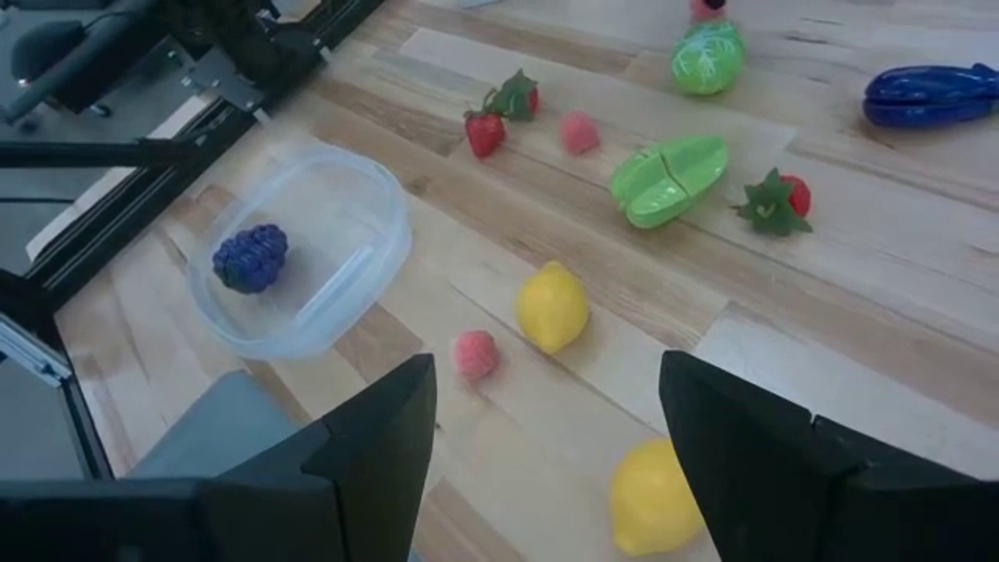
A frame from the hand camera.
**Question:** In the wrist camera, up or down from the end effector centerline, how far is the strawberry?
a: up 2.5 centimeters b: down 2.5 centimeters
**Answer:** a

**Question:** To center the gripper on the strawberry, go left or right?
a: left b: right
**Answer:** a

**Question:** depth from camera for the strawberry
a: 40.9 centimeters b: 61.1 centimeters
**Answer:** a

